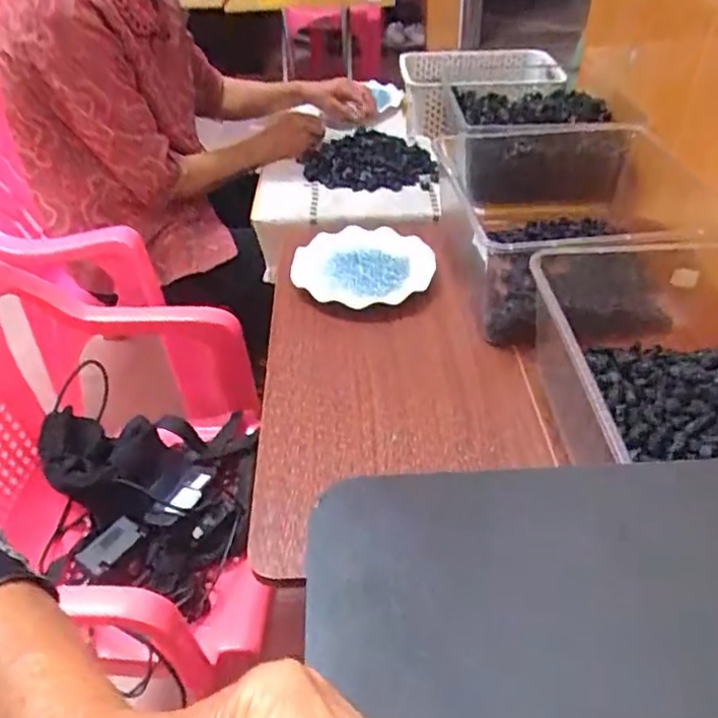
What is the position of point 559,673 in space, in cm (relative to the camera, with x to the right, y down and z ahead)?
(10.5, 16.4, 33.8)

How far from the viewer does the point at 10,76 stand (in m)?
1.005

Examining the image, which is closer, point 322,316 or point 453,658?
point 453,658

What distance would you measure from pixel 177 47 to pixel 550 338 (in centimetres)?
95.6

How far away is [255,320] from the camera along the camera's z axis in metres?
1.126

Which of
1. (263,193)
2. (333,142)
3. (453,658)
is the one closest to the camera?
(453,658)

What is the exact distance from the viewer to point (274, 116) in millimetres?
1450

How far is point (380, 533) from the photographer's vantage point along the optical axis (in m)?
0.347

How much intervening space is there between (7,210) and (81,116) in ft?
1.315

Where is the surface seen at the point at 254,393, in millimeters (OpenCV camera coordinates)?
(-158, 53, 973)

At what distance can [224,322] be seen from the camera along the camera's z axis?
914 mm

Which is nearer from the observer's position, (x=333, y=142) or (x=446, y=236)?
(x=446, y=236)

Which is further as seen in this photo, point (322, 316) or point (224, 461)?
point (224, 461)

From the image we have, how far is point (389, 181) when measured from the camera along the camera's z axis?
3.897 feet

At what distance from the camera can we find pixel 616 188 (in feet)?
3.668

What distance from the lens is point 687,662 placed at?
0.318m

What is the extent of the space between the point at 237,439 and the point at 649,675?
681mm

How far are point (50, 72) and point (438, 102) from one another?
677 mm

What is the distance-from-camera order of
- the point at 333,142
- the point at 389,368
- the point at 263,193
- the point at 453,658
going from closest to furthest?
the point at 453,658
the point at 389,368
the point at 263,193
the point at 333,142

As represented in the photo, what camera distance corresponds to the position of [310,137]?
1.322 metres

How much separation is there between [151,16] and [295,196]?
37.1 centimetres

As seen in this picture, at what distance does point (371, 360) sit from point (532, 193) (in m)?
0.594

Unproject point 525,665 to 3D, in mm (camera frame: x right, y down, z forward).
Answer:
(88, 162, 342)
